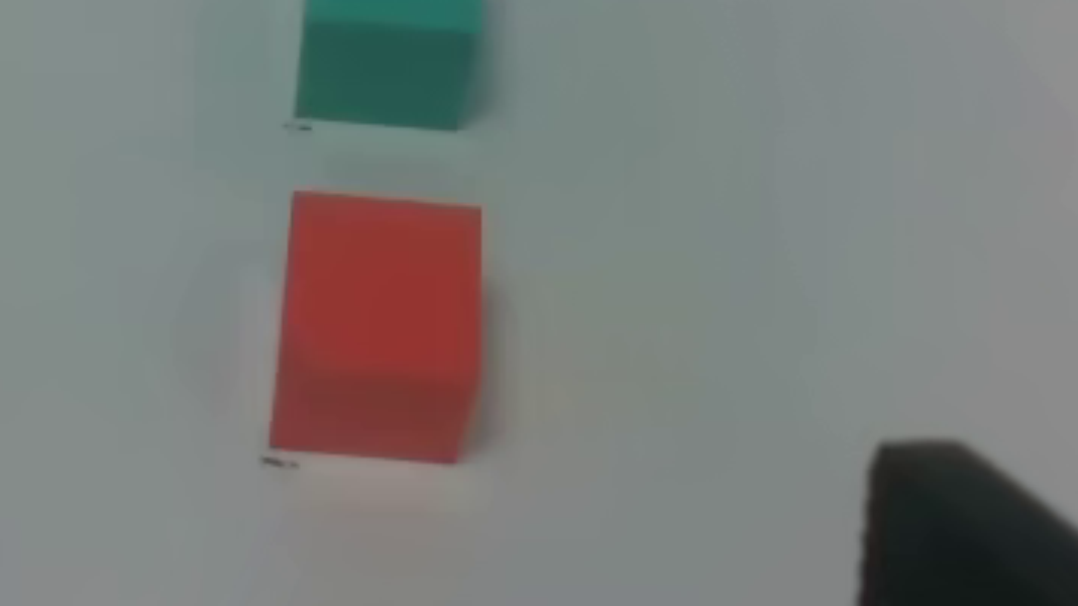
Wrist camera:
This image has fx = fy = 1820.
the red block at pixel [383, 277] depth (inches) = 14.6
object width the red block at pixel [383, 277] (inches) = 1.6
